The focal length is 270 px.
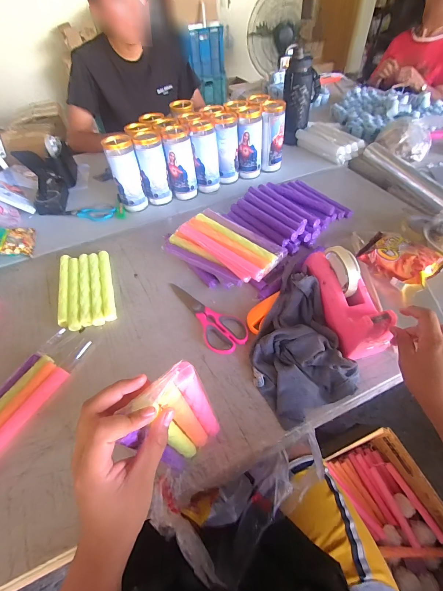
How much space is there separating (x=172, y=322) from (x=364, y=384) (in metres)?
0.345

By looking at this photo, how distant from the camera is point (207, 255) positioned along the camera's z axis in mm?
531

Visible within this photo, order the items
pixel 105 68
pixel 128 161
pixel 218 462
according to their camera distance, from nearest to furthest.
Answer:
1. pixel 218 462
2. pixel 128 161
3. pixel 105 68

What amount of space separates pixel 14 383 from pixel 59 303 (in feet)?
0.546

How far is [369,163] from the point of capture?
83.6 centimetres

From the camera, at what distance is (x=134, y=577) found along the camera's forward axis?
1.247 feet

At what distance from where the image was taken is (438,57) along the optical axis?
1231mm

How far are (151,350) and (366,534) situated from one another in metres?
0.459

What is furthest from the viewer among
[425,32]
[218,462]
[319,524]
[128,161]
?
[425,32]

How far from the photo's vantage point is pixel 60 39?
5.904 feet

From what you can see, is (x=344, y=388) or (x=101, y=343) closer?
(x=344, y=388)

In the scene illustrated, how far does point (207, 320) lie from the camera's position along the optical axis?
0.505 meters

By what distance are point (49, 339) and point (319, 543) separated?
554mm

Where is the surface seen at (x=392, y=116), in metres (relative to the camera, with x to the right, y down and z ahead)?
(0.586, -0.615, 0.934)

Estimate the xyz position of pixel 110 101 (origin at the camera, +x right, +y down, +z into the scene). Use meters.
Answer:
(-0.415, -0.721, 1.013)

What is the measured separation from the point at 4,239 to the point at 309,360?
2.355 ft

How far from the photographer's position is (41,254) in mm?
677

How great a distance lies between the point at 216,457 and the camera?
1.250ft

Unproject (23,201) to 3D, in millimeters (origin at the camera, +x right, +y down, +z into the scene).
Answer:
(-575, -272, 791)

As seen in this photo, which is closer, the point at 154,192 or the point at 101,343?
the point at 101,343

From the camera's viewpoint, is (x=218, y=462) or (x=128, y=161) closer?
(x=218, y=462)

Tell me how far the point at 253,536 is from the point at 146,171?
2.594ft

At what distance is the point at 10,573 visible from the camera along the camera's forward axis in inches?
12.54
